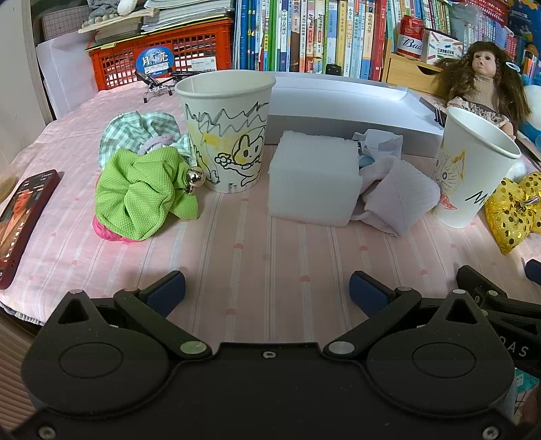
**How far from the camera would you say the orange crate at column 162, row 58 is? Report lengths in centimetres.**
about 48 centimetres

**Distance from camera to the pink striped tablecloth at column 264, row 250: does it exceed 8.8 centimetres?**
yes

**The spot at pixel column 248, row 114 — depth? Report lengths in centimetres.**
about 16 centimetres

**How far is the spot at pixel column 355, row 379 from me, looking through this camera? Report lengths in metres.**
about 0.05 metres

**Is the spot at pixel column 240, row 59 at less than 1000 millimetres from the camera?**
yes

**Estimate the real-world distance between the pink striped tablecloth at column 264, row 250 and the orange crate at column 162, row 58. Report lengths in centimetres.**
about 56 centimetres

